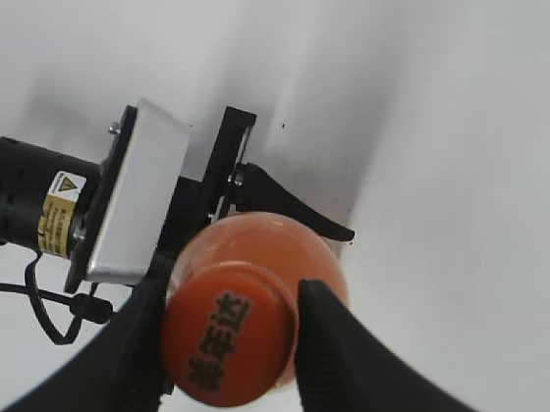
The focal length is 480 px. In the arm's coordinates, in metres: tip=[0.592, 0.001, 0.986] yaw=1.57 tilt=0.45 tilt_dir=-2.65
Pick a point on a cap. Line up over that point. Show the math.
Cap: at (228, 338)
Going straight down, the gripper lands at: (234, 321)
Gap right in the picture ≈ 0.002 m
Gap up in the picture ≈ 0.000 m
Picture right, in the arm's axes = (cos(yaw), sin(yaw)) = (cos(1.57), sin(1.57)) = (0.001, 1.000)
Picture up, in the arm's axes = (-sin(yaw), cos(yaw)) = (-1.000, 0.001)
Move = gap right × picture right + gap up × picture up = 0.002 × (0.001, 1.000) + 0.000 × (-1.000, 0.001) = (0.000, 0.002) m
New position = tip + move = (0.592, 0.001) + (0.000, 0.002) = (0.592, 0.003) m
Length of the move = √(0.000² + 0.002²) = 0.002 m
Lined up before the move (within 0.02 m)? 0.002 < 0.02, so yes
